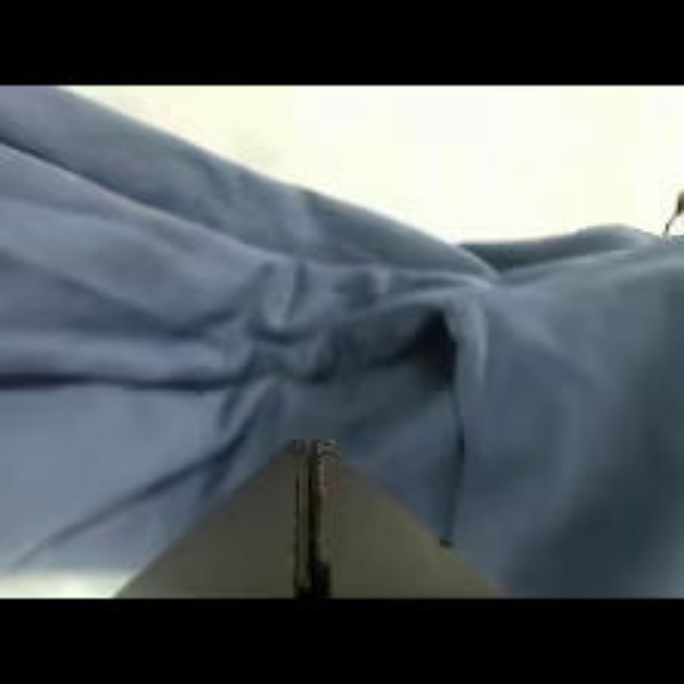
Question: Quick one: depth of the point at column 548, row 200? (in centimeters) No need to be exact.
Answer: It's roughly 49 centimeters from the lens.

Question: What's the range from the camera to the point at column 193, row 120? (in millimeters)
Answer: Roughly 244 millimeters from the viewpoint.

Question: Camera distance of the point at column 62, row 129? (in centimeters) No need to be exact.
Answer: Close to 21 centimeters.

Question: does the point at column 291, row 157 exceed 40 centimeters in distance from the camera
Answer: no

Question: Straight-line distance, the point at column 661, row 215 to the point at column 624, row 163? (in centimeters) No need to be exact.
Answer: Approximately 14 centimeters.

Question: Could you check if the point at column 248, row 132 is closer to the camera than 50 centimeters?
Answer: yes

